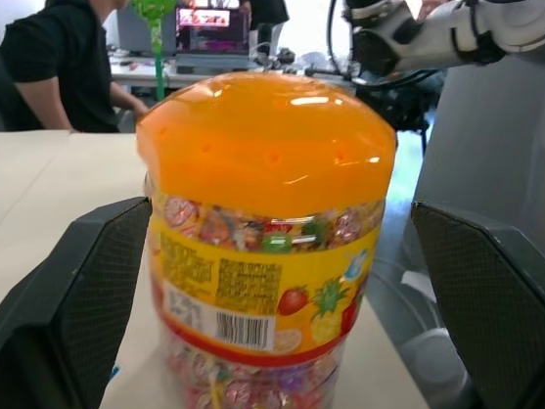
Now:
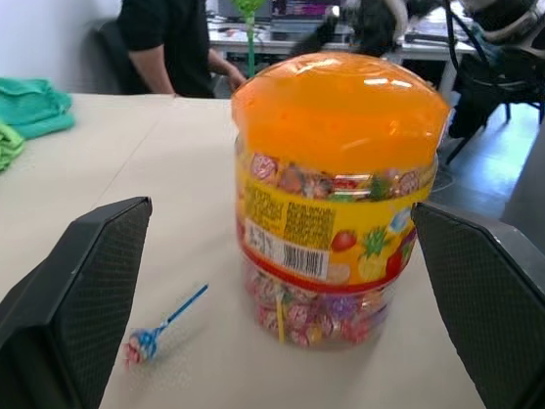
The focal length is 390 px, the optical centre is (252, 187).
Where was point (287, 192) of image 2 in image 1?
[213, 244]
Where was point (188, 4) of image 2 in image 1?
[85, 34]
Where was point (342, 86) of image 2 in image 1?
[279, 107]
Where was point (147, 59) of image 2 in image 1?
[38, 91]
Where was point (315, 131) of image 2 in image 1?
[251, 165]
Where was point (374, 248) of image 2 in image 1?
[328, 304]
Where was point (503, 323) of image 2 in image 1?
on the gripper
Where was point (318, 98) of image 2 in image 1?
[250, 122]
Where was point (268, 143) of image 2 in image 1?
[188, 183]
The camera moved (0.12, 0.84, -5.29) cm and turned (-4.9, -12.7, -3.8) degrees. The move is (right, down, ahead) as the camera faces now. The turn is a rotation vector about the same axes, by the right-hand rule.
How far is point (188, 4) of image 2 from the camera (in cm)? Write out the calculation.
In image 1: (85, 34)
Lens distortion: small
With the camera's turn undone = (85, 34) rotated by (4.9, 12.7, 3.8) degrees = (187, -2)
Disparity in y = -2 − 4 = -6 px, too small to triangulate
Estimated depth ≈ 107.9 cm
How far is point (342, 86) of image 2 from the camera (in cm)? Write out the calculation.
In image 1: (279, 107)
Lens distortion: small
With the camera's turn undone = (279, 107) rotated by (4.9, 12.7, 3.8) degrees = (377, 72)
Disparity in x = 377 − 342 = 35 px
Pixels from centre = 377 − 252 = 125 px
Depth = (focal length × move right − pixels from centre × move ahead) ÷ disparity = (390 × 0.12 − 125 × (-5.29)) ÷ 35 = (46.8 − (-661.25)) ÷ 35 = 708.05 ÷ 35 = 20.2 cm
